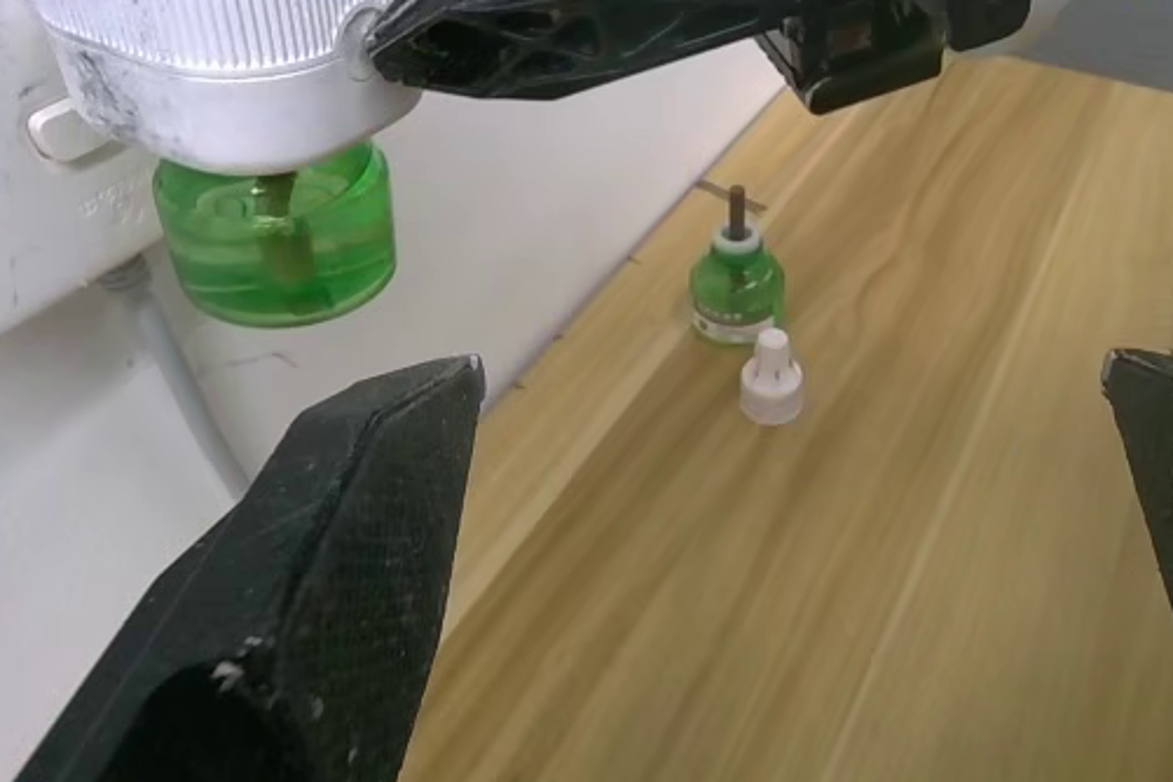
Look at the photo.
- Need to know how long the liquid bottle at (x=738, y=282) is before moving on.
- 73mm
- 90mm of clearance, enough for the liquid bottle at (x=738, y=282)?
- yep
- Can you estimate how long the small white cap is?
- 41mm
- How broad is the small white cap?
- 26mm
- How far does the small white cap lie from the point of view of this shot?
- 386mm
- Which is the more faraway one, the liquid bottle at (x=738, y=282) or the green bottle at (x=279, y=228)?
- the liquid bottle
